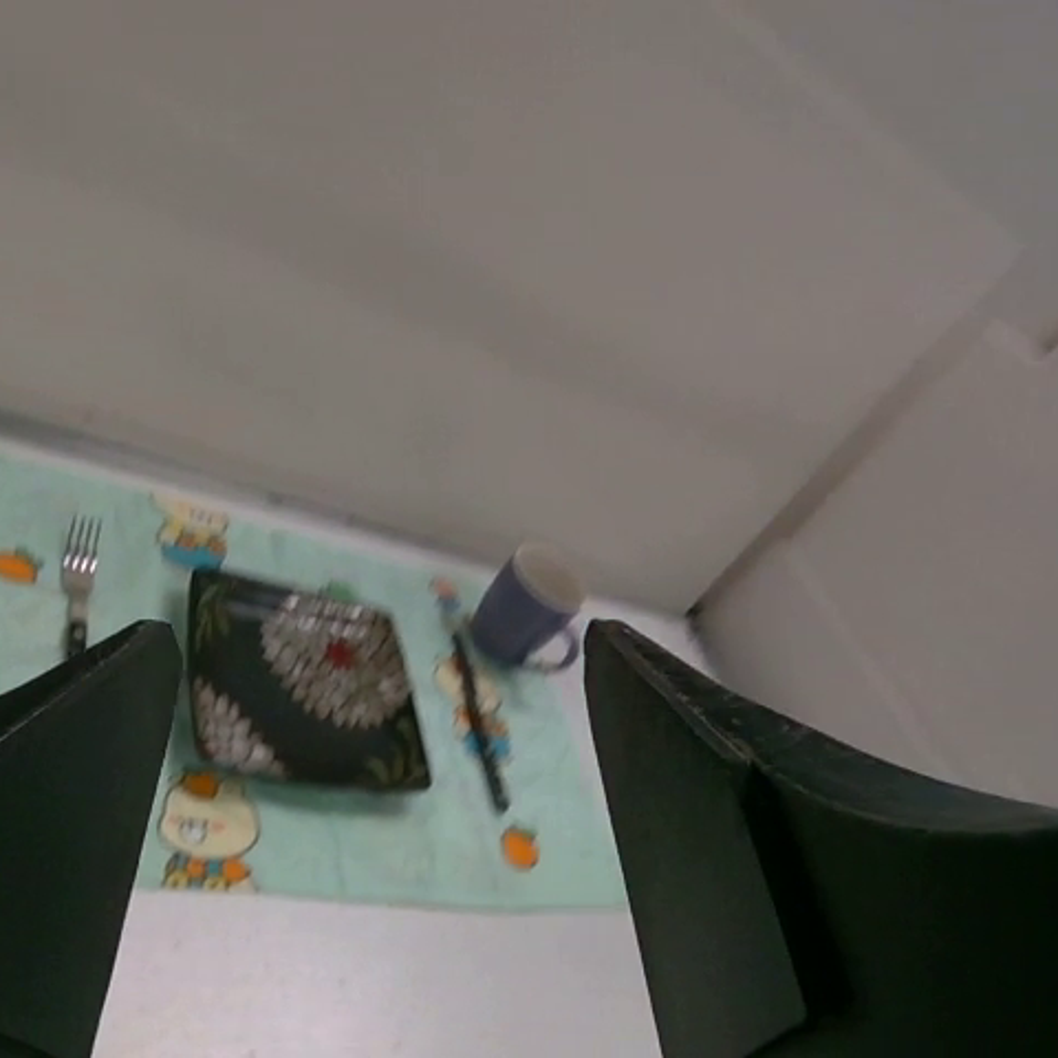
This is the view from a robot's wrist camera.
How wide does the hand have to open to take the mug, in cm? -> 9.3 cm.
Estimate how far from the lens the mug is. Answer in cm. -> 79.0 cm.
how far apart the placemat at x=435, y=847 and the fork at x=82, y=541
Answer in cm. -> 36.3 cm.
Estimate how far from the lens the fork is. Answer in cm. -> 68.4 cm.
what depth is the placemat at
Answer in cm. -> 64.5 cm.
